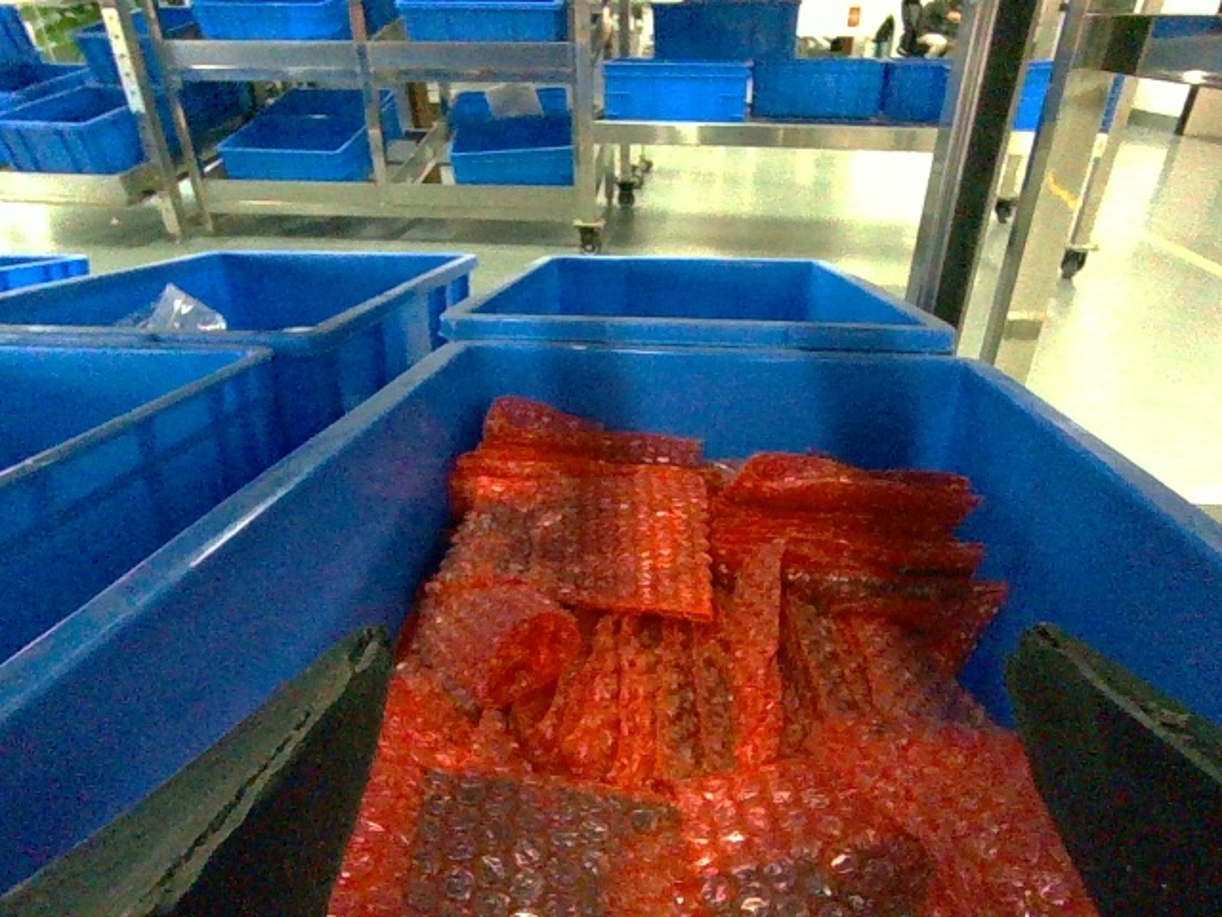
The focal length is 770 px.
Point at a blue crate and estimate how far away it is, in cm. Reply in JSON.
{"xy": [596, 300], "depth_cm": 93.9}
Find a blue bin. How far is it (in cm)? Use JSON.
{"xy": [927, 409], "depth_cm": 50.4}
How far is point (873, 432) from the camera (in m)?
0.513
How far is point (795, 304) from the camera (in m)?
0.946
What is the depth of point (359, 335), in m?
0.616
